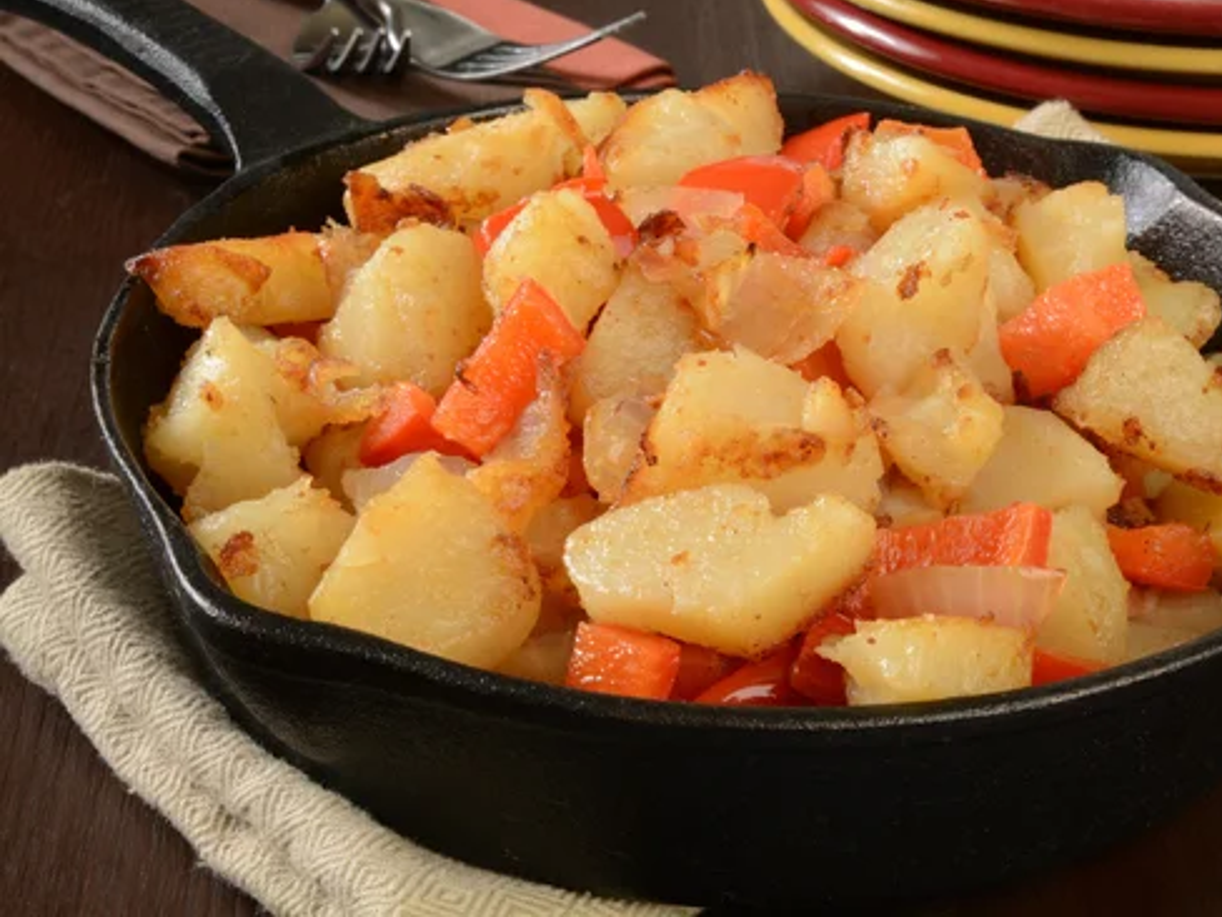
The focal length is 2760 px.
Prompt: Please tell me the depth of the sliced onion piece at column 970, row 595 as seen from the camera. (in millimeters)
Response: About 444 millimeters

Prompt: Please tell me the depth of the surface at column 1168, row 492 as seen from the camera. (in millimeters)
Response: About 511 millimeters

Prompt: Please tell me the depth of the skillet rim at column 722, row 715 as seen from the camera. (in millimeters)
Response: About 406 millimeters

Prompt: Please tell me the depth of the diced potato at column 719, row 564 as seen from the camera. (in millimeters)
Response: About 441 millimeters

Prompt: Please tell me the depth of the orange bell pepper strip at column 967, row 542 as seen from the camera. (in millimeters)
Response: About 460 millimeters

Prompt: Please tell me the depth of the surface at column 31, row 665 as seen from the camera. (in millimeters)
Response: About 513 millimeters

